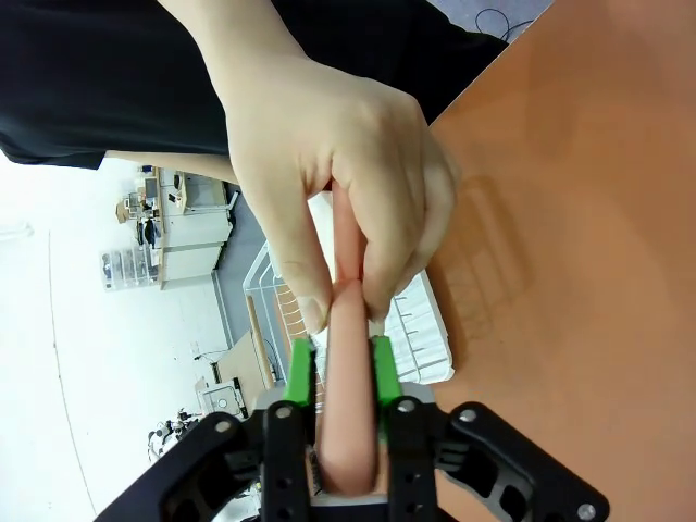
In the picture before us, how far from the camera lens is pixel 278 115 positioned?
7.08 inches

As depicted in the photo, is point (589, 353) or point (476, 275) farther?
point (476, 275)

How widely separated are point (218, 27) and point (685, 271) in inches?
15.78

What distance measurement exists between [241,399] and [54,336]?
4.26m

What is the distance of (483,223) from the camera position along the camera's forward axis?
1.479 ft

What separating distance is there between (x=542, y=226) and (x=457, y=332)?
19.1 centimetres

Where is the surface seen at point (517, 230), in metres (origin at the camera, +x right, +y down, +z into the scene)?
(0.187, -0.042, 0.410)

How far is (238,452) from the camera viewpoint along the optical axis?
98mm

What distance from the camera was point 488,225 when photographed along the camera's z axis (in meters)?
0.44

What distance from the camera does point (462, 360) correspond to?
0.51 meters

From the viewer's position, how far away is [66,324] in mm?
4669

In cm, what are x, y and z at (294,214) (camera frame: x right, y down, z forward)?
(-2.6, -2.5, 18.6)

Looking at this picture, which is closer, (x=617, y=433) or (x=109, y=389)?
(x=617, y=433)

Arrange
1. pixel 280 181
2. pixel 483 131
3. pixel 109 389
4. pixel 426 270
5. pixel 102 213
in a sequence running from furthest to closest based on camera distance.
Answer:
pixel 102 213
pixel 109 389
pixel 426 270
pixel 483 131
pixel 280 181

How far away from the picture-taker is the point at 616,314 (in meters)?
0.32

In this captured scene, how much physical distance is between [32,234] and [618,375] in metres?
7.05

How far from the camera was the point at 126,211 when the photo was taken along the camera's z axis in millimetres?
4999

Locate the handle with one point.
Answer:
[345, 326]
